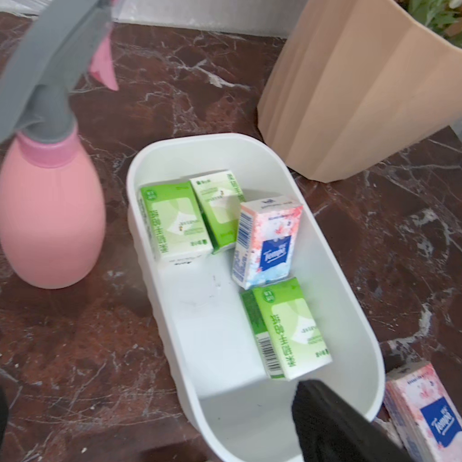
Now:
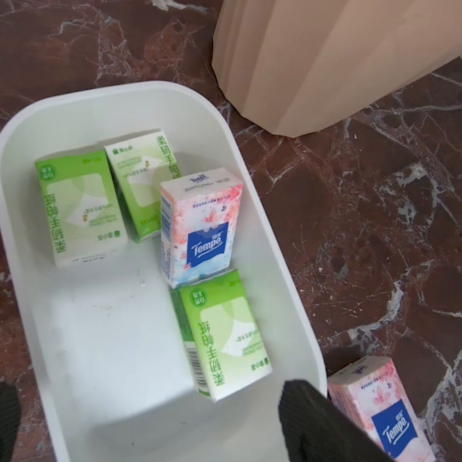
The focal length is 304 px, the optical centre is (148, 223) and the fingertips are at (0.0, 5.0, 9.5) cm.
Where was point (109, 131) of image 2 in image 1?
[191, 169]
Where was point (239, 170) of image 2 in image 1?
[296, 197]
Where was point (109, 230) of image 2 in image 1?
[199, 238]
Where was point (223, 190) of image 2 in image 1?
[289, 209]
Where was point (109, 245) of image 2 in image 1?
[198, 251]
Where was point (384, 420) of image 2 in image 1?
[431, 412]
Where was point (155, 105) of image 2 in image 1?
[229, 151]
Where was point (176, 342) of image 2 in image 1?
[248, 336]
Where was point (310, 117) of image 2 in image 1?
[340, 166]
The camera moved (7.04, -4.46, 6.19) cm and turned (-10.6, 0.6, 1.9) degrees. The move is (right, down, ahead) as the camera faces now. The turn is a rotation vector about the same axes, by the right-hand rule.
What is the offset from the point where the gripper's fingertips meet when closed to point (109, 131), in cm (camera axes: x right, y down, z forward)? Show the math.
Match in image 1: (191, 169)
Lens distortion: small
With the camera's turn undone = (191, 169) rotated by (10.6, -0.6, -1.9) degrees = (187, 107)
Disparity in x = 187 - 109 = 78 px
Pixels from centre = 187 - 148 = 39 px
Depth = (focal length · move right - pixels from centre · move ahead) / disparity = (304 · 7.04 - 39 · 6.19) / 78 = (2140.16 - 241.41) / 78 = 1898.75 / 78 = 24.3 cm
Right of the camera ≈ -3.1 cm
Down from the camera ≈ -6.9 cm
Offset = (right, down, depth) - fingertips = (-3.1, -6.9, 24.3) - (0.0, 5.0, 9.5) = (-3.1, -11.9, 14.8) cm
Between the fingers? no
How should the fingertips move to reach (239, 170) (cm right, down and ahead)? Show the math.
Match in image 1: (296, 197)
Lens distortion: small
With the camera's turn undone = (296, 197) rotated by (10.6, -0.6, -1.9) degrees = (295, 134)
Disparity in x = 295 - 239 = 56 px
Pixels from centre = 295 - 148 = 147 px
Depth = (focal length · move right - pixels from centre · move ahead) / disparity = (304 · 7.04 - 147 · 6.19) / 56 = (2140.16 - 909.93) / 56 = 1230.23 / 56 = 22.0 cm
Right of the camera ≈ 6.5 cm
Down from the camera ≈ -3.6 cm
Offset = (right, down, depth) - fingertips = (6.5, -3.6, 22.0) - (0.0, 5.0, 9.5) = (6.5, -8.6, 12.5) cm
Between the fingers? no
